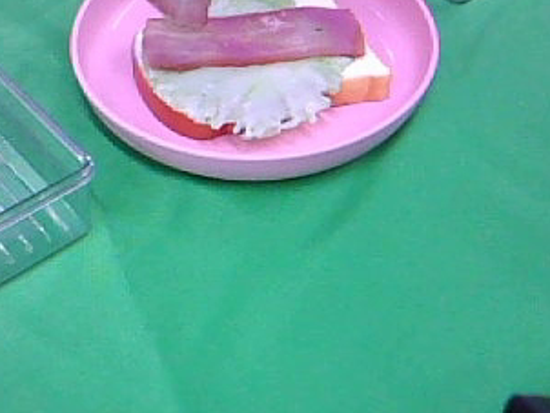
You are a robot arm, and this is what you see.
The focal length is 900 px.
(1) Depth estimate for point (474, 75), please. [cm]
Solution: 55.1 centimeters
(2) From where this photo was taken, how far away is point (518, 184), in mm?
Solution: 493 millimeters
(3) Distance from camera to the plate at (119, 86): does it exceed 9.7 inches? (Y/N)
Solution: Y
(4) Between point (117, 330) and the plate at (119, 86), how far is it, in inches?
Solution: 6.5 inches
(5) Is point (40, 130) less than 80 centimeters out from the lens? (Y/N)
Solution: Y
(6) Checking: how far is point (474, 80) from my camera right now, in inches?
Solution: 21.6 inches
